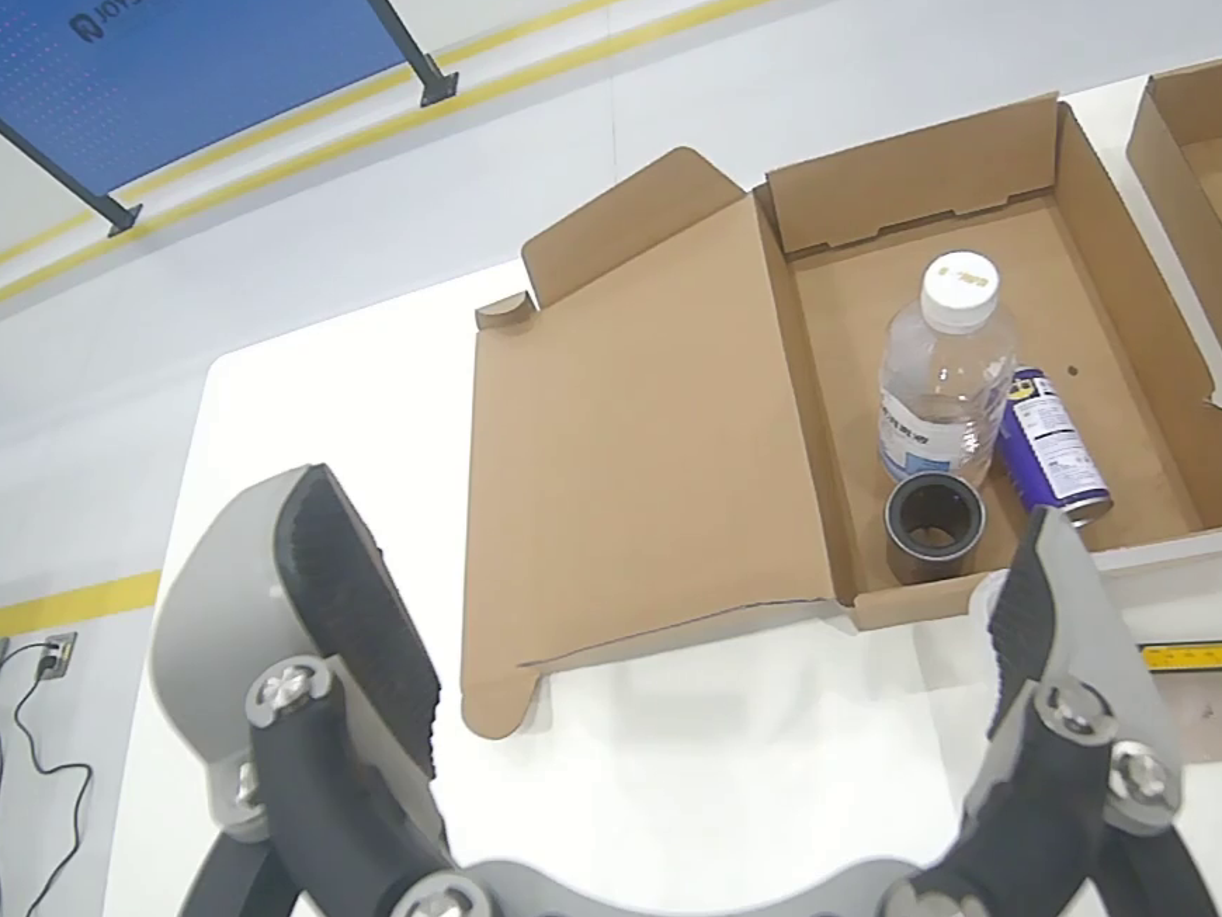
To fit around the bottle at (948, 360), the fingers should spread 5.7 centimetres.
The bottle at (948, 360) and the can at (1042, 452) differ in depth, and the closer of them is the bottle.
